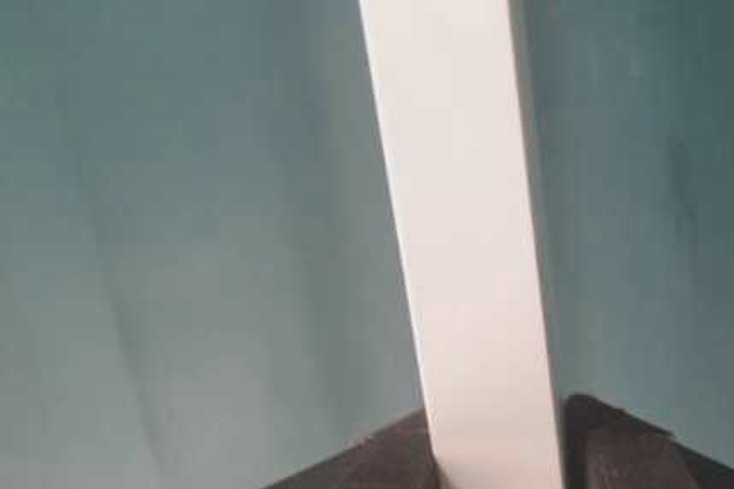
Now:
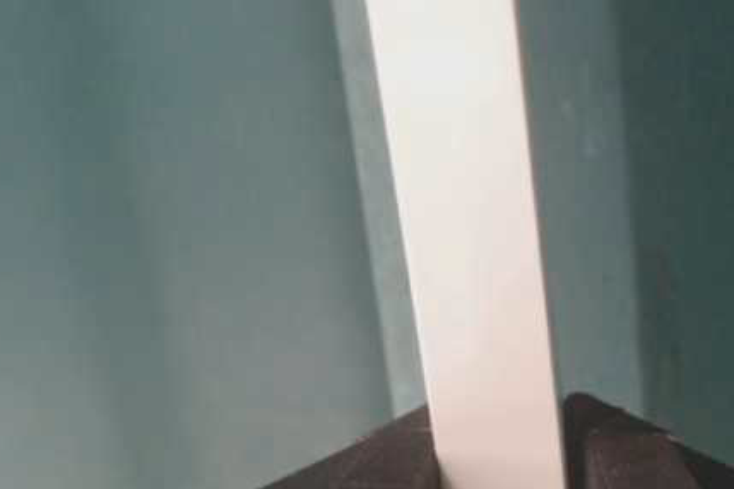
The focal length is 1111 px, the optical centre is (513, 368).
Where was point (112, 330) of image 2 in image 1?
[306, 187]
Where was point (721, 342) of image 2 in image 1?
[718, 193]
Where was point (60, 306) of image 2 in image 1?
[273, 170]
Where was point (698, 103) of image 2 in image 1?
[703, 28]
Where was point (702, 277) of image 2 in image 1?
[705, 148]
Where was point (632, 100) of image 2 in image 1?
[658, 26]
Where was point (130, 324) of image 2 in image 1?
[319, 182]
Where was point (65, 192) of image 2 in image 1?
[280, 91]
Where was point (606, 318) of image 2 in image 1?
[640, 177]
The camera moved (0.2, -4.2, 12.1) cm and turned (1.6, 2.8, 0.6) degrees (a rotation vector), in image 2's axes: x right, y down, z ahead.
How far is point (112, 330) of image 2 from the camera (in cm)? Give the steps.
In image 1: (306, 187)
Lens distortion: small
Without the rotation = (306, 187) rotated by (-1.6, -2.8, -0.6) degrees = (248, 219)
Shift in x = 248 − 112 = 136 px
Pixels from centre = 248 − 513 = -265 px
Depth = (focal length × move right − pixels from centre × move ahead) ÷ shift = (1111 × 0.2 − (-265) × 12.1) ÷ 136 = (222.2 − (-3206.5)) ÷ 136 = 3428.7 ÷ 136 = 25.2 cm
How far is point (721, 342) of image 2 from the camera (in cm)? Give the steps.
In image 1: (718, 193)
Lens distortion: small
Without the rotation = (718, 193) rotated by (-1.6, -2.8, -0.6) degrees = (660, 224)
Shift in y = 224 − 342 = -118 px
Pixels from centre = 224 − 368 = -144 px
Depth = (focal length × move down − pixels from centre × move ahead) ÷ shift = (1111 × (-4.2) − (-144) × 12.1) ÷ (-118) = (-4666.2 − (-1742.4)) ÷ (-118) = -2923.8 ÷ (-118) = 24.8 cm
